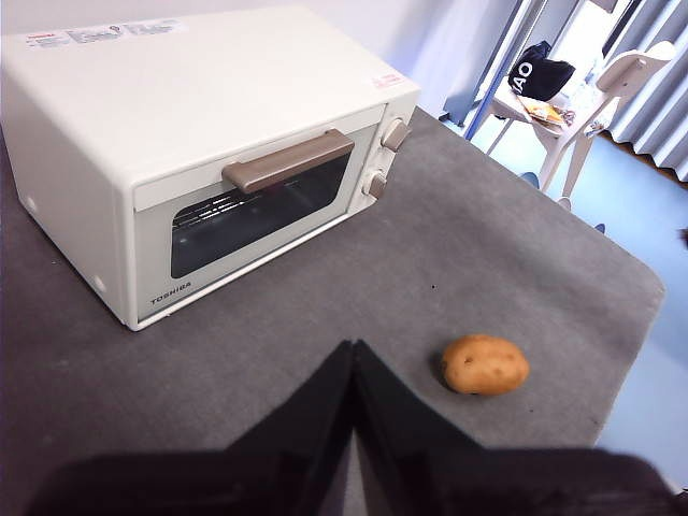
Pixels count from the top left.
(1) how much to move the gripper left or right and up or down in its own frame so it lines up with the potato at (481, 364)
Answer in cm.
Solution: Move the gripper 13.2 centimetres to the right and 20.8 centimetres down.
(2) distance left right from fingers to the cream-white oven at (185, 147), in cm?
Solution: Maybe 12.6 centimetres to the left.
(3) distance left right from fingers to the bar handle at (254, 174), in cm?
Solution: Maybe 7.9 centimetres to the left.
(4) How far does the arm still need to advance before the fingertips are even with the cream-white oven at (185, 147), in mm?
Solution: 269 millimetres in the pointing direction.
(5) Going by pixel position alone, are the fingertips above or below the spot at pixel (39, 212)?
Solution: In the picture, the fingertips are below the spot at pixel (39, 212).
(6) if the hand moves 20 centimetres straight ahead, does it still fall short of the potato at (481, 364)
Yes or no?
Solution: Yes.
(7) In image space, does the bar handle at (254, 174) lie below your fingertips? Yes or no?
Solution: No.
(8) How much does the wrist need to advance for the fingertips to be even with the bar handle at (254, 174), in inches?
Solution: Around 11.1 inches to go.
